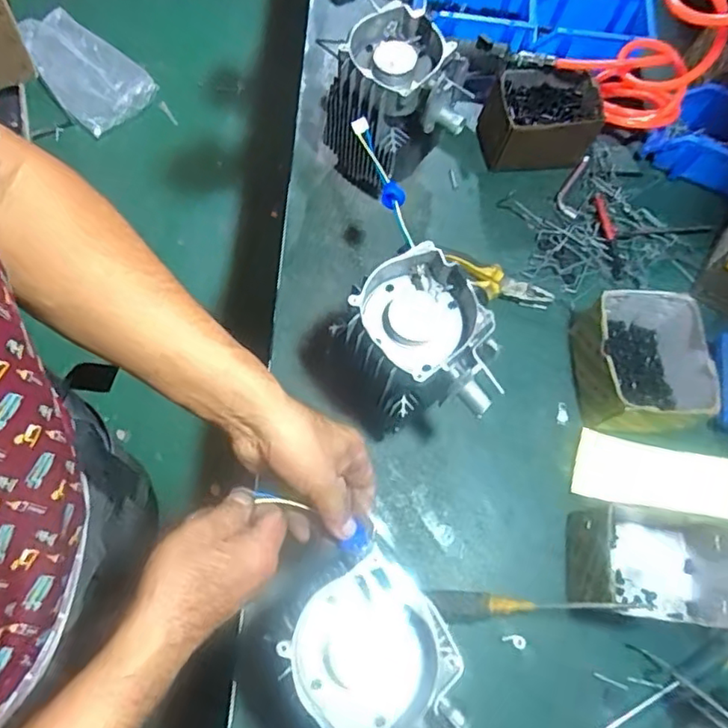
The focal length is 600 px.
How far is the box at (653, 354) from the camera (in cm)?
70.5
